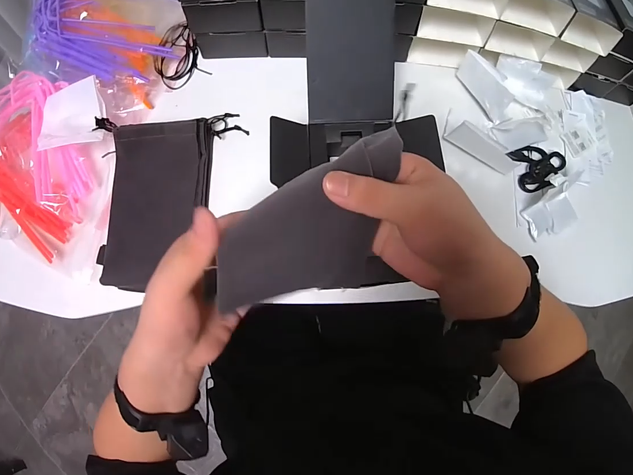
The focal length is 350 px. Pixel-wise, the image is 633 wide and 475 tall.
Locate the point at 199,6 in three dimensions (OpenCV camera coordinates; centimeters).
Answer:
(-14.8, -27.5, 34.5)

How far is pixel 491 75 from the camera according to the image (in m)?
0.390

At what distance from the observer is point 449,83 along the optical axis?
448 mm

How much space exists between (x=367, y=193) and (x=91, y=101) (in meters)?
0.399

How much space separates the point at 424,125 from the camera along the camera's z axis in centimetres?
35.6

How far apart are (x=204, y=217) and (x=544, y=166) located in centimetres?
45.2

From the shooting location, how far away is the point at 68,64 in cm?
37.8

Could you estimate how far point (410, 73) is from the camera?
1.472 ft

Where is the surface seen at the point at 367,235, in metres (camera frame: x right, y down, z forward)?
(0.036, -0.001, 0.254)

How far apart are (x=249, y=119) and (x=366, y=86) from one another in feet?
0.545

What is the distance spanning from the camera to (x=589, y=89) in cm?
44.5

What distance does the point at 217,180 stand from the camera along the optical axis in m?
0.426

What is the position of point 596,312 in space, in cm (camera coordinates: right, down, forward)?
(113.9, 35.5, 110.0)

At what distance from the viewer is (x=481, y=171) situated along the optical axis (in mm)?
434

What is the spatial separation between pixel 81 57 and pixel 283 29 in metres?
0.299

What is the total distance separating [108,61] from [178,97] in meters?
0.120

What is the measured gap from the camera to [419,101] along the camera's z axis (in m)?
0.443

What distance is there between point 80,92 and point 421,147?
0.441 meters
